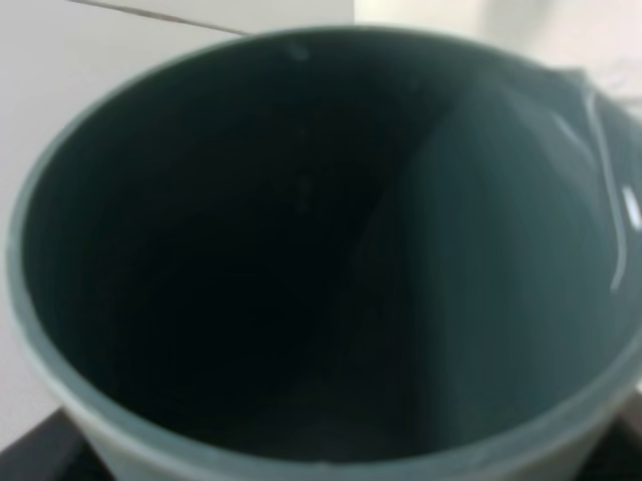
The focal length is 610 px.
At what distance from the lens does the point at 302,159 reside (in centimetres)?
12.1

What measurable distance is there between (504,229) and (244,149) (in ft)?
0.167

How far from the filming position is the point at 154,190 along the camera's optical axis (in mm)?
104

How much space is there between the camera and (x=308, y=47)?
0.340ft

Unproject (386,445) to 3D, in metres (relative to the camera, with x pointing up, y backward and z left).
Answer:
(-0.054, -0.164, -0.016)

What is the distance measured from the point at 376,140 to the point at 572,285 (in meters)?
0.045

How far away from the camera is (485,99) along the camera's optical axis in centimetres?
10.6

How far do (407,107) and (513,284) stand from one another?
3.8 cm

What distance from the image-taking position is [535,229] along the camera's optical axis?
107 millimetres

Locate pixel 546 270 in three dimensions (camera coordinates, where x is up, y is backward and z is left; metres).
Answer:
(-0.004, -0.105, -0.038)

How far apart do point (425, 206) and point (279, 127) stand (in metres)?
0.034

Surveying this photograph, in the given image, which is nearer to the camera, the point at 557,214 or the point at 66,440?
the point at 66,440

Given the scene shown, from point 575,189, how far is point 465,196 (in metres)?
0.024

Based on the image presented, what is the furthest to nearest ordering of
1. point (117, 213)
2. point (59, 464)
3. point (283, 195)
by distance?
point (283, 195) > point (117, 213) > point (59, 464)

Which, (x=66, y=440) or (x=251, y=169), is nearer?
(x=66, y=440)

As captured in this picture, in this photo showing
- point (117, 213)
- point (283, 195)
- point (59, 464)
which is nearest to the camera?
point (59, 464)

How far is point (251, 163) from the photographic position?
4.61 inches

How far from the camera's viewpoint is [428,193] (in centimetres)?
12.3

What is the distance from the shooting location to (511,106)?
104mm

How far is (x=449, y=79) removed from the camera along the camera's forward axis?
0.106 m

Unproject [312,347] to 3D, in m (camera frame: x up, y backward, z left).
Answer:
(-0.027, -0.159, 0.004)
